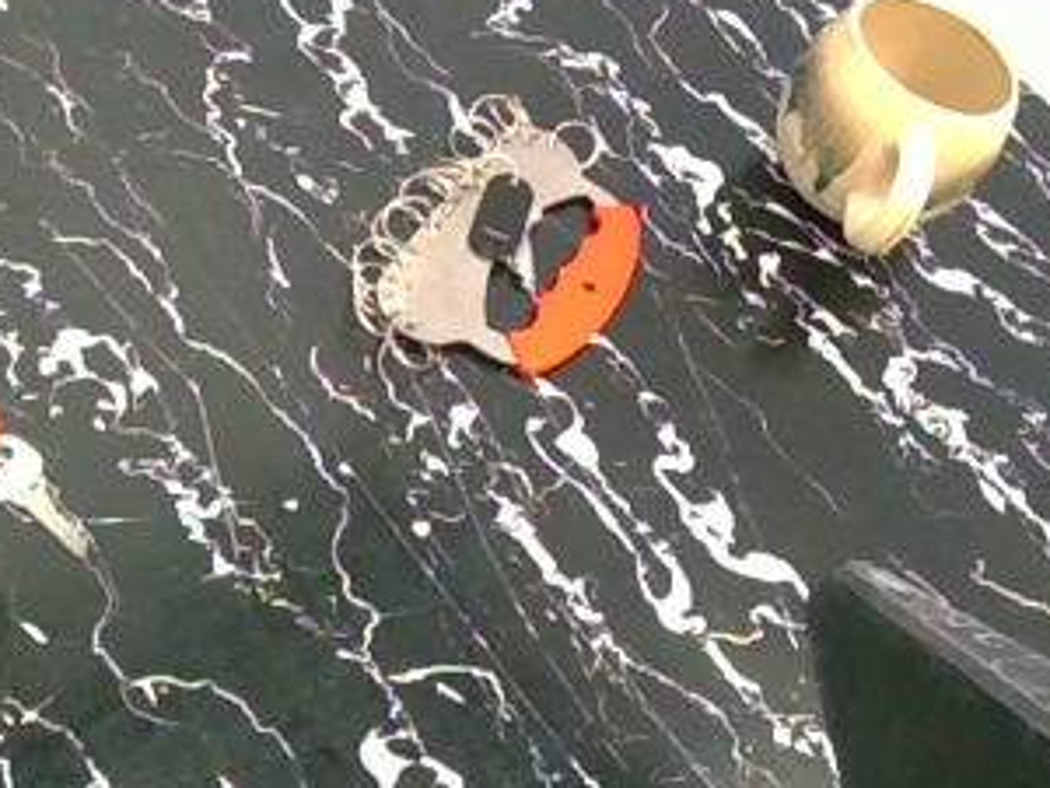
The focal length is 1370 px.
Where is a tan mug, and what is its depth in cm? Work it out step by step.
Position in the image: (901, 103)
Edge pixels: (805, 197), (981, 31)
Size in pixels = sqrt((981 - 805)^2 + (197 - 31)^2) = 242 px
True size ≈ 11.3 cm
Distance from the camera = focal length * true size / size in pixels = 1370 * 11.3 / 242 = 64.0 cm
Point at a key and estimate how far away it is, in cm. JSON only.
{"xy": [5, 474], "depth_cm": 47.3}
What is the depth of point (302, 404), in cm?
52.4
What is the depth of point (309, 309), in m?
0.551
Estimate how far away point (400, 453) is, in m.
0.523
